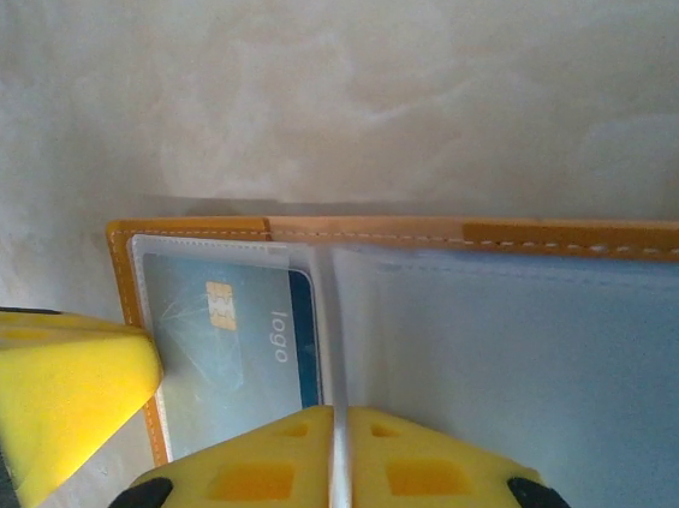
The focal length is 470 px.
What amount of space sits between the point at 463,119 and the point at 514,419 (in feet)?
0.163

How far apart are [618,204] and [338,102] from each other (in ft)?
0.162

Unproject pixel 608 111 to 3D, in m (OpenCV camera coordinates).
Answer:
(0.036, -0.019, 0.062)

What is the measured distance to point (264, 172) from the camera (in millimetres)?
102

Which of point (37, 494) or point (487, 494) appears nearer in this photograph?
point (487, 494)

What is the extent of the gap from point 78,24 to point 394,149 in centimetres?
10.7

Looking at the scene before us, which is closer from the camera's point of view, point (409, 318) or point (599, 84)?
point (599, 84)

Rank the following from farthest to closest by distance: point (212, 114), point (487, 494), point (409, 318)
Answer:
point (212, 114)
point (409, 318)
point (487, 494)

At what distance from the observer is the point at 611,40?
6.0 centimetres

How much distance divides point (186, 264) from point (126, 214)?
3.6cm

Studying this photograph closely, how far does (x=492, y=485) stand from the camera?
0.062 metres

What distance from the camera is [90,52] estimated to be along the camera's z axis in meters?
0.131

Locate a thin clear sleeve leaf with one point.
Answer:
(337, 318)

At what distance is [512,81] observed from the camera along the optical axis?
6.8cm

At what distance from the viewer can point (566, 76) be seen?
0.211 feet

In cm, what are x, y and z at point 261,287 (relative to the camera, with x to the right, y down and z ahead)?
(-1.7, 0.7, 10.2)

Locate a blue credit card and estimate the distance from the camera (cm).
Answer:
(237,354), 11.2 cm

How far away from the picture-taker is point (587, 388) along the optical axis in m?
0.070

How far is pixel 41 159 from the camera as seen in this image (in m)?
0.163
